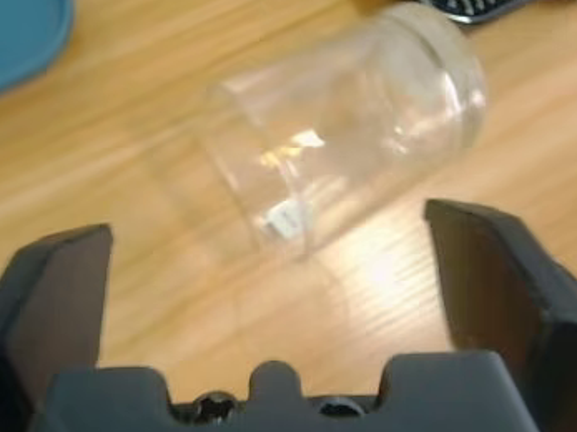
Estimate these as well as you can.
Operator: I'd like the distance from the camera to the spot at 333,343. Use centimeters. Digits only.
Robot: 21.9
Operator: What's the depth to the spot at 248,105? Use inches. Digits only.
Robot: 8.6
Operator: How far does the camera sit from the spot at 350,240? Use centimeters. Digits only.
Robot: 22.7
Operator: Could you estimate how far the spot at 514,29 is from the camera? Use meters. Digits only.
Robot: 0.258
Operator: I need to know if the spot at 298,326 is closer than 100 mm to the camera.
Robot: no
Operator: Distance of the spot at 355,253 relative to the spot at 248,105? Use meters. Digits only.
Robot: 0.081
